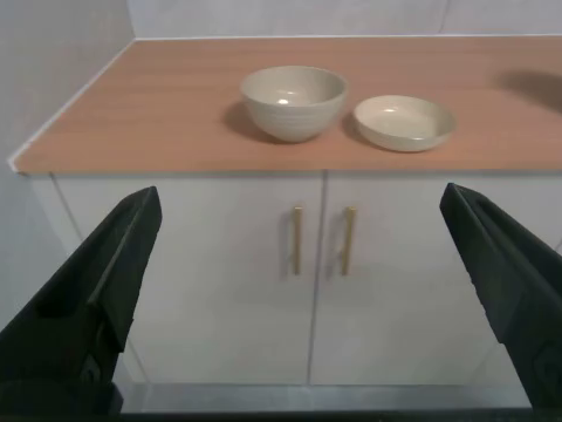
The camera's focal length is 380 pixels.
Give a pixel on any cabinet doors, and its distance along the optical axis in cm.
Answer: (252, 253), 62.7cm
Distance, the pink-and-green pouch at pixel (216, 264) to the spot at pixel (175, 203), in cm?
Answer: I can't tell, because I don't see any pink-and-green pouch.
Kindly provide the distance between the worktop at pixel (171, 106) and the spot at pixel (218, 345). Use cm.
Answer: 50.3cm
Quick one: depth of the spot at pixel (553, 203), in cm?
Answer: 57.0cm
